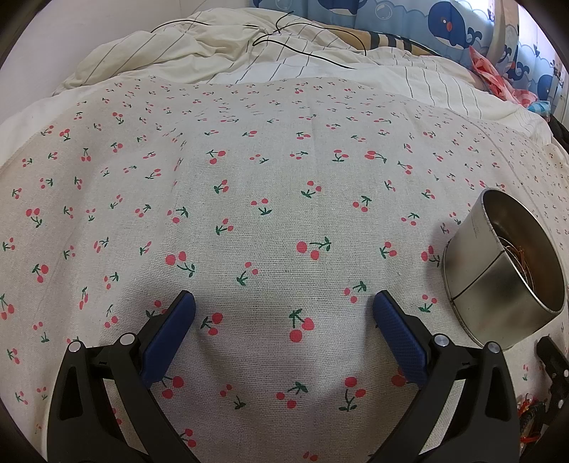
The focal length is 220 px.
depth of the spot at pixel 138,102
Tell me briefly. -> Maybe 0.210 meters.
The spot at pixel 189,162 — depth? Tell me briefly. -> 0.149 meters, roughly.
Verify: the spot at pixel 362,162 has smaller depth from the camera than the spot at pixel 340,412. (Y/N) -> N
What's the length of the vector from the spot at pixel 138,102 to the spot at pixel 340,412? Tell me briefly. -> 0.364 meters
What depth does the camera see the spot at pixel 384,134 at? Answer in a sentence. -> It's roughly 0.185 meters from the lens.
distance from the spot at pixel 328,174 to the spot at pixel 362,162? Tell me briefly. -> About 0.035 meters, straight-line.
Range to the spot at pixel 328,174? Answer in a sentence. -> It's about 0.140 meters away.
